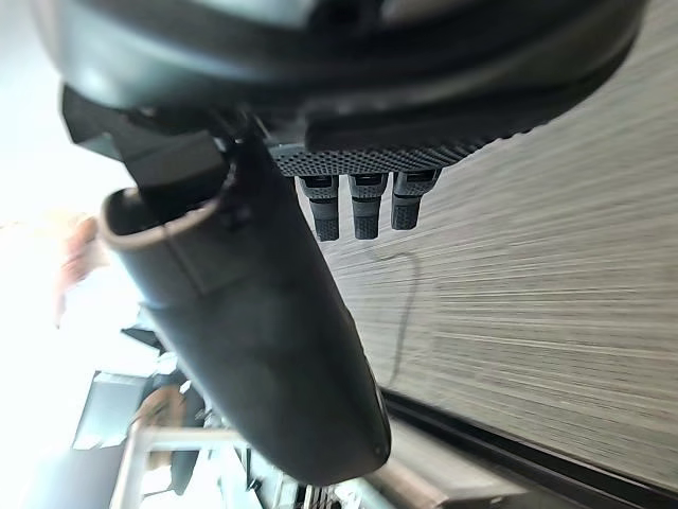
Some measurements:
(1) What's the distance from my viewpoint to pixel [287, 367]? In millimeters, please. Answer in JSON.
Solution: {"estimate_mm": 63}
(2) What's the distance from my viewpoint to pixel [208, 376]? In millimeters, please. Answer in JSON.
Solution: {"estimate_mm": 62}
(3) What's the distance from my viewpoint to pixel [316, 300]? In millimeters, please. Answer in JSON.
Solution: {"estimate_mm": 63}
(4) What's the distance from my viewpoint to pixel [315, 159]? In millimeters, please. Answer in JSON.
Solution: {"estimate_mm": 85}
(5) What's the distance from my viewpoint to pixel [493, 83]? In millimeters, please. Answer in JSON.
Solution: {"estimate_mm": 49}
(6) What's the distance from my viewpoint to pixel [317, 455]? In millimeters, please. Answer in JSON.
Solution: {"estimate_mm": 78}
